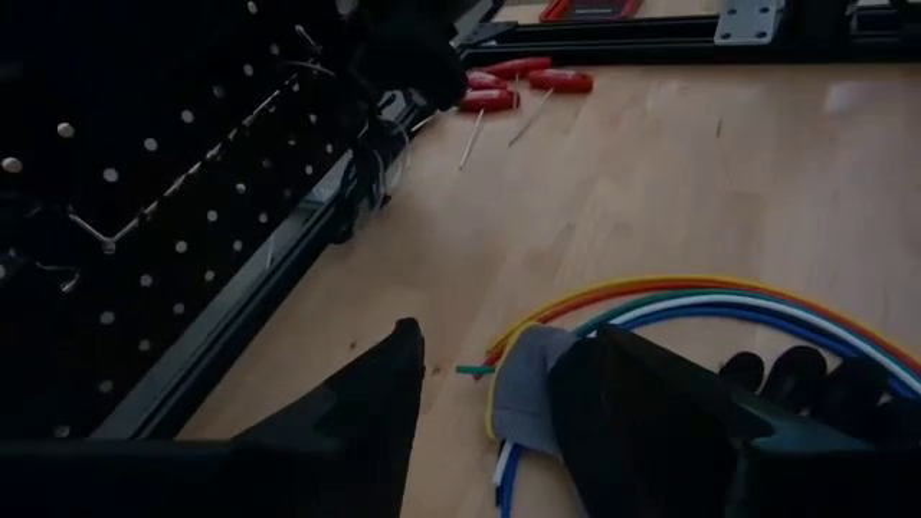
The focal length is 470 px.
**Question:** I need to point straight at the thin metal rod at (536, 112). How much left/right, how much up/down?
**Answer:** Right: 0.065 m / up: 0.037 m.

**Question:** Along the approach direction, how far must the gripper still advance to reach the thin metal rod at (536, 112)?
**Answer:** Roughly 0.426 m.

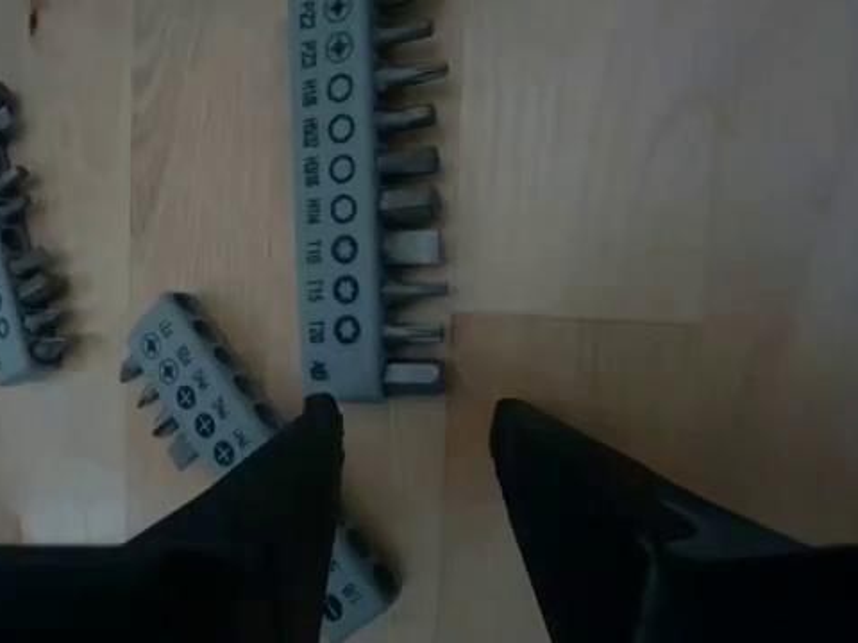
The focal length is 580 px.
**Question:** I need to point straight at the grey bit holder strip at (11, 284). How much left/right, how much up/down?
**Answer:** Left: 0.107 m / up: 0.012 m.

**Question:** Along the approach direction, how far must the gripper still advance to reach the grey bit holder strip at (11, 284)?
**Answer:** Roughly 0.056 m.

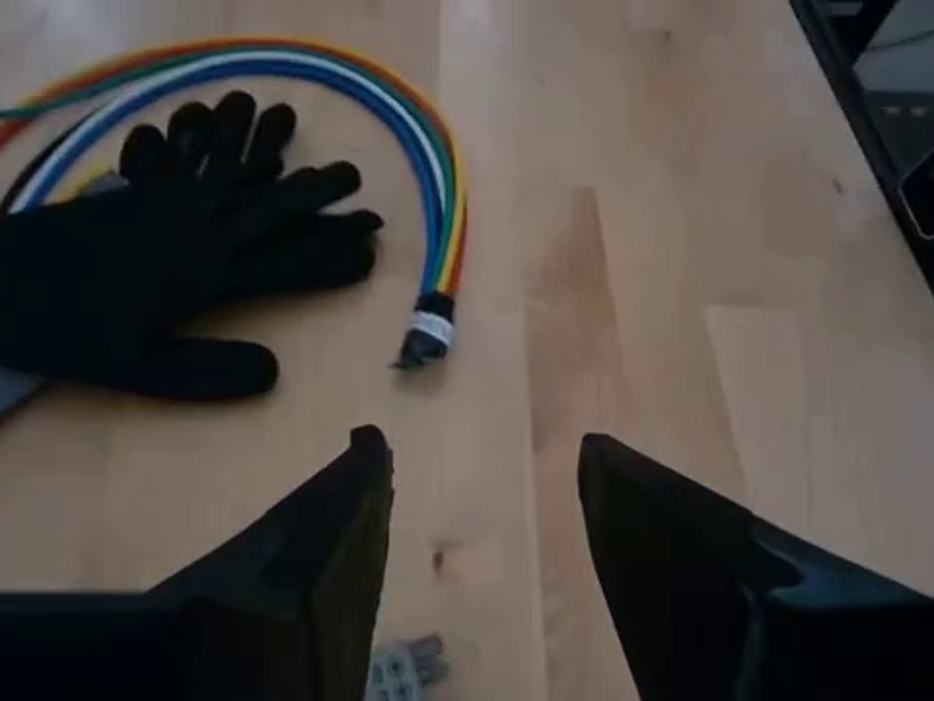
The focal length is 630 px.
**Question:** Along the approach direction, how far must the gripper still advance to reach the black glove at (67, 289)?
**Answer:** Roughly 0.151 m.

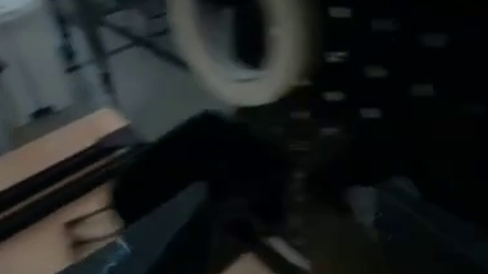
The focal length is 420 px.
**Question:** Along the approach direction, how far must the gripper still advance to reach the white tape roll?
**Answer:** Roughly 0.180 m.

